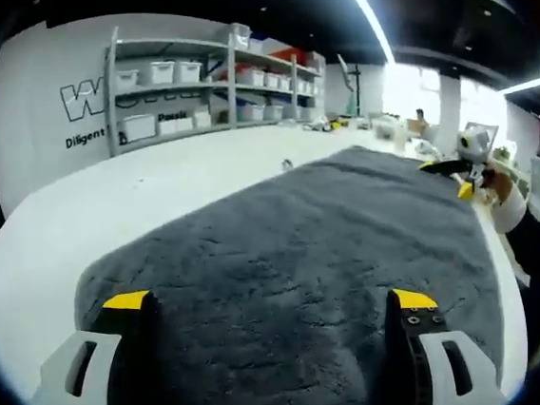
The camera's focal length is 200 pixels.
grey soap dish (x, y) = not in frame
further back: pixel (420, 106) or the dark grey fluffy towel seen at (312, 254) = pixel (420, 106)
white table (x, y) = (102, 206)
